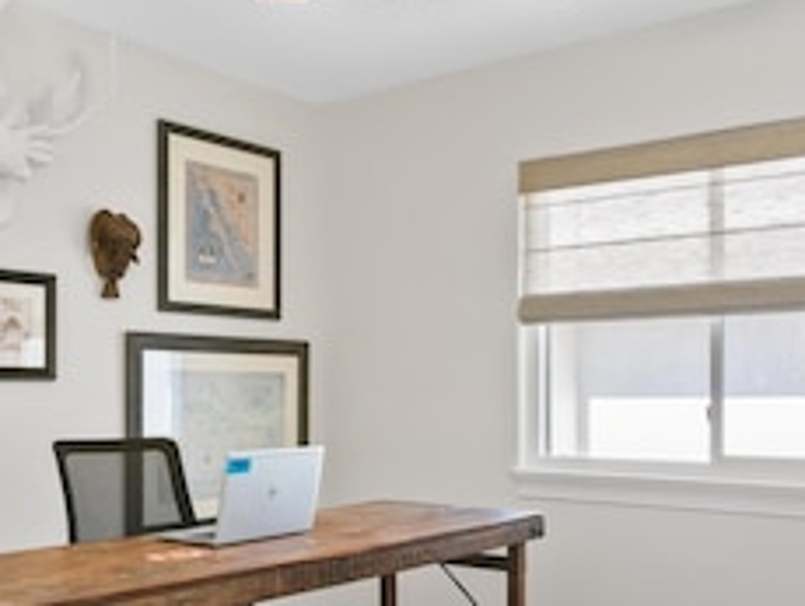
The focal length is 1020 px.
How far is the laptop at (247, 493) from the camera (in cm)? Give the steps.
Opposite edges: (161, 536), (317, 515)
Actual size ≈ 38.6 cm
Size in pixels = √((317 − 161)² + (536 − 515)²) = 157 px
Depth = focal length × actual size / size in pixels = 1020 × 38.6 / 157 = 250.8 cm
